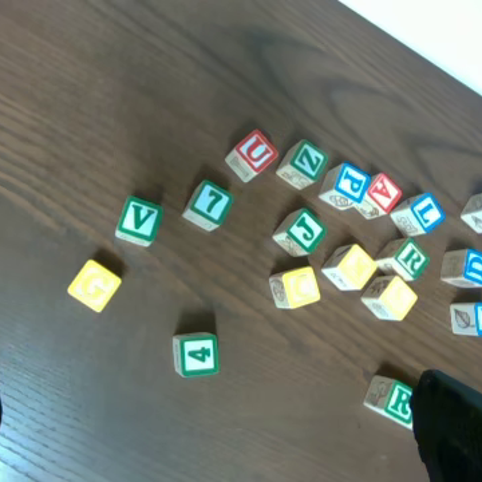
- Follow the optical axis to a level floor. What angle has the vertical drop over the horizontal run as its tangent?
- Approximately 70 degrees.
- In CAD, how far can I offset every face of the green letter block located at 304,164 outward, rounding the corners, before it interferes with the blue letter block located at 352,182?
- Approximately 0.6 inches.
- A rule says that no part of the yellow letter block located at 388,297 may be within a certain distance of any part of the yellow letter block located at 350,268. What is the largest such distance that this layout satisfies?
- Approximately 0.6 inches.
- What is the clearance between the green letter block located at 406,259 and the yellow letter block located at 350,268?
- Approximately 0.9 inches.
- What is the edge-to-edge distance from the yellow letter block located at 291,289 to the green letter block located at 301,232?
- Approximately 0.4 inches.
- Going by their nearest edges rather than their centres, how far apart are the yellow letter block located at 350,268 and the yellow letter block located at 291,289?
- Approximately 0.9 inches.
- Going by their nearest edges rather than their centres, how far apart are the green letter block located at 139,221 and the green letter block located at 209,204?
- Approximately 0.8 inches.
